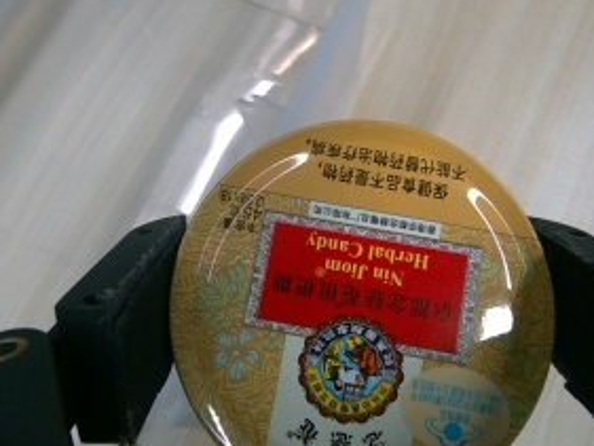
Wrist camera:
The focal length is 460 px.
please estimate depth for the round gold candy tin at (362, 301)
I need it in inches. 3.1 in
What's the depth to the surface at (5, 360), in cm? 6.3 cm
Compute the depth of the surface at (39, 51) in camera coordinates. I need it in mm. 260 mm
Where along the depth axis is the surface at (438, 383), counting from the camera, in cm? 7.8 cm
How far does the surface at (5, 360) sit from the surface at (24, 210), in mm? 208 mm
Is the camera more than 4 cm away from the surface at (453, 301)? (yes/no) yes
